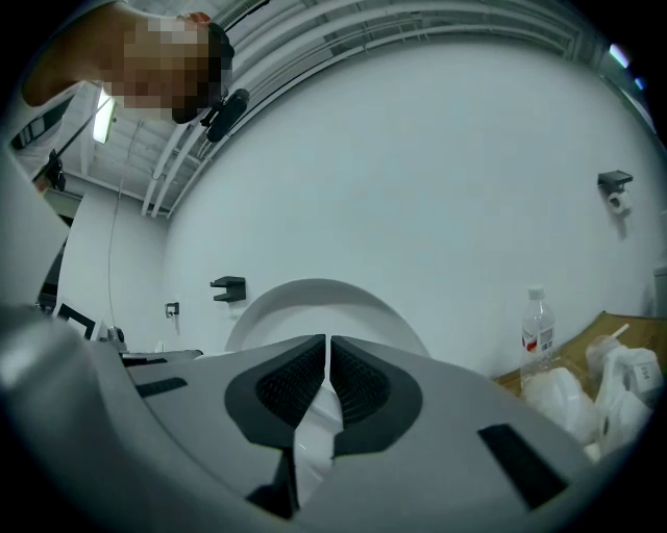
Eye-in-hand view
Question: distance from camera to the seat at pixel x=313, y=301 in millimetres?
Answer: It's 231 mm away.

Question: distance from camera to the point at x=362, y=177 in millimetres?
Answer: It's 484 mm away.

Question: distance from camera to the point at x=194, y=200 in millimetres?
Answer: It's 1276 mm away.

